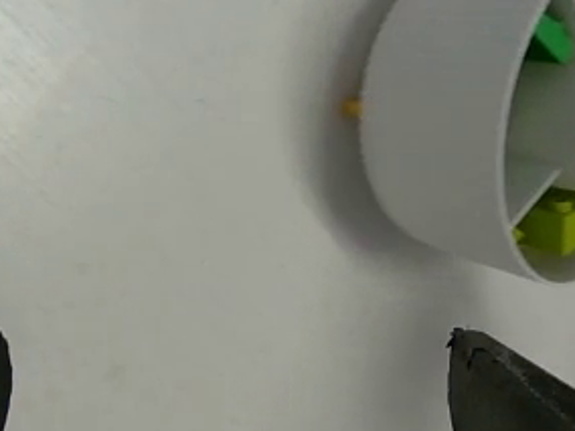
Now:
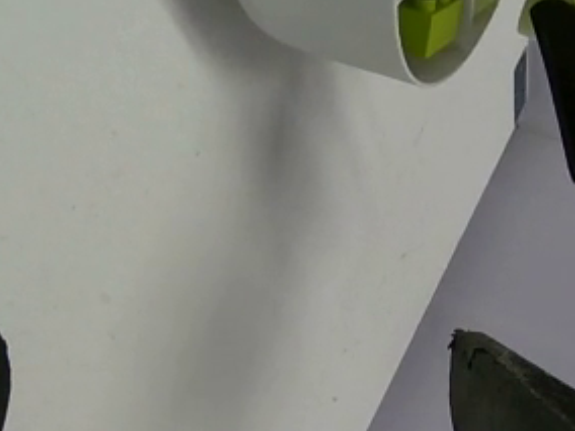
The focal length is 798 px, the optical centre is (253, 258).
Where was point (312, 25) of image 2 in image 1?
[436, 225]
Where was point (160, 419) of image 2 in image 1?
out of view
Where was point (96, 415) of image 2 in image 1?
out of view
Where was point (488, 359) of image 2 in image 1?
on the gripper
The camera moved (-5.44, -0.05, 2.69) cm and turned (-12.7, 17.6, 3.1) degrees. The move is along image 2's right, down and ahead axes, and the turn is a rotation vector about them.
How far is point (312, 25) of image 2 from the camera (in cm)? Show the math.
In image 1: (436, 225)
Lens distortion: small
With the camera's turn undone = (436, 225) rotated by (12.7, -17.6, -3.1) degrees = (182, 41)
Disparity in x = 182 - 312 = -130 px
Pixels from centre = 182 - 253 = -71 px
Depth = (focal length · move right - pixels from centre · move ahead) / disparity = (798 · (-5.44) - (-71) · 2.69) / (-130) = (-4341.12 - (-190.99)) / (-130) = -4150.13 / (-130) = 31.9 cm
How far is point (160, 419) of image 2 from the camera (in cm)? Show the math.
In image 1: out of view, so can't triangulate
Estimated depth ≈ 45.3 cm
